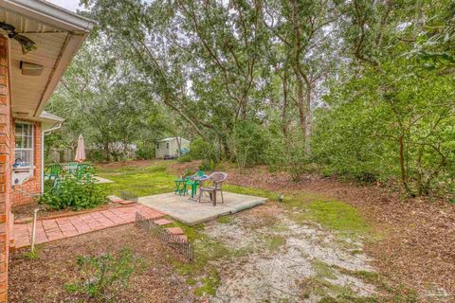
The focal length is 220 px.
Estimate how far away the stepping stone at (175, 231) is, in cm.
384.5
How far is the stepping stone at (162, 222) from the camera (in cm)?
431.2
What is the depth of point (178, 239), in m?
3.227
